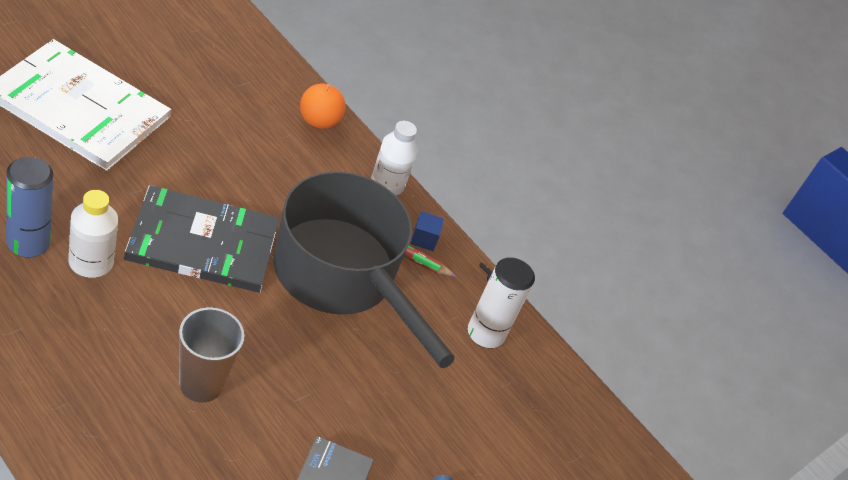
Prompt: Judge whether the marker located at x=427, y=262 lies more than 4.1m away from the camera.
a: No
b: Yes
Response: a

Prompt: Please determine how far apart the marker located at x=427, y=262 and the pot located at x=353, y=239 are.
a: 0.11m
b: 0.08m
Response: a

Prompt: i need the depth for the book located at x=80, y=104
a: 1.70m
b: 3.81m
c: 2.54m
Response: a

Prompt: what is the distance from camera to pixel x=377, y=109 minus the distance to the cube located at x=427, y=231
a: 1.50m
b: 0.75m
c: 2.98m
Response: a

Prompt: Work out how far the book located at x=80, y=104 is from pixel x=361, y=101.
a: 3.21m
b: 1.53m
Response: b

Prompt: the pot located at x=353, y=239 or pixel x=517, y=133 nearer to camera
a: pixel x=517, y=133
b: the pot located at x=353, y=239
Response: b

